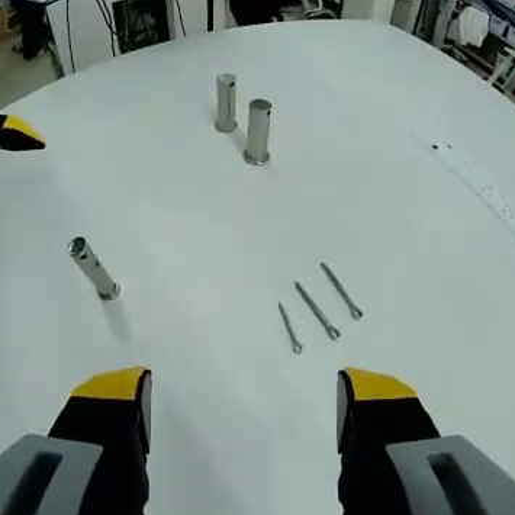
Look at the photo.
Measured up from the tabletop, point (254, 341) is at 0.0 centimeters.
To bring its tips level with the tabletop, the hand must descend 6.8 centimeters.
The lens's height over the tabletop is 20.6 centimeters.
